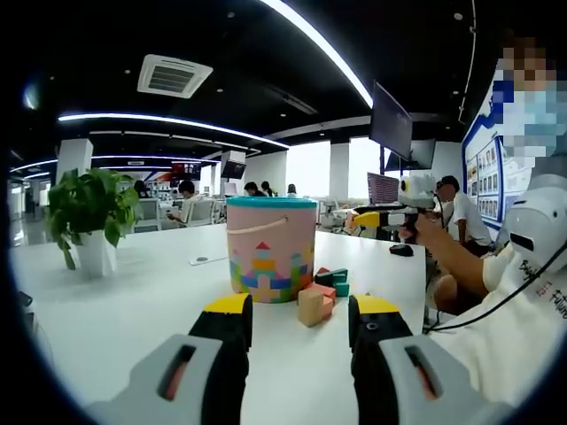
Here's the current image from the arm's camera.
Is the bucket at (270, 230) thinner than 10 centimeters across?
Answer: no
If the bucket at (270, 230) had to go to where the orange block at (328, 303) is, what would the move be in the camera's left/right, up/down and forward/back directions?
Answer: 10.0 centimeters to the right, 12.7 centimeters down and 2.5 centimeters back
